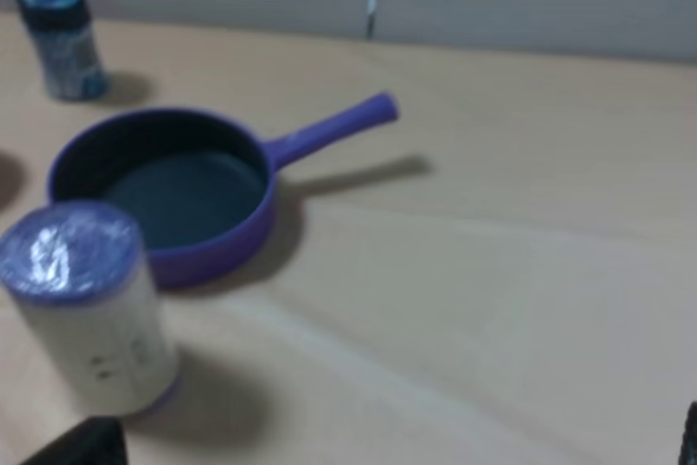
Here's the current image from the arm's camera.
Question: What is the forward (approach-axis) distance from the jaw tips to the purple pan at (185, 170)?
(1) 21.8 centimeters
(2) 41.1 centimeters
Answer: 2

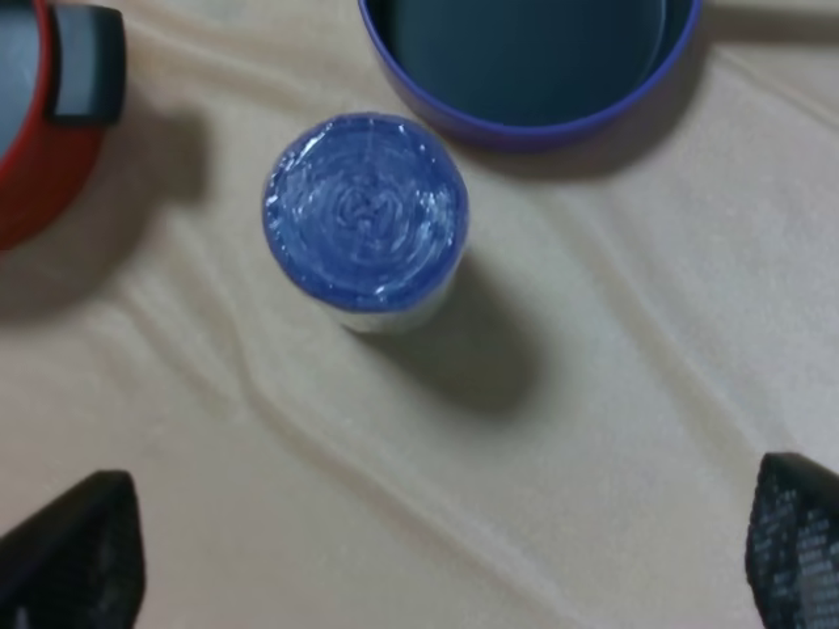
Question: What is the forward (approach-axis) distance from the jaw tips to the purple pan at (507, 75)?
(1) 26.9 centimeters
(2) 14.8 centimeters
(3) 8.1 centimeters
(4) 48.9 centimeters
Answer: 1

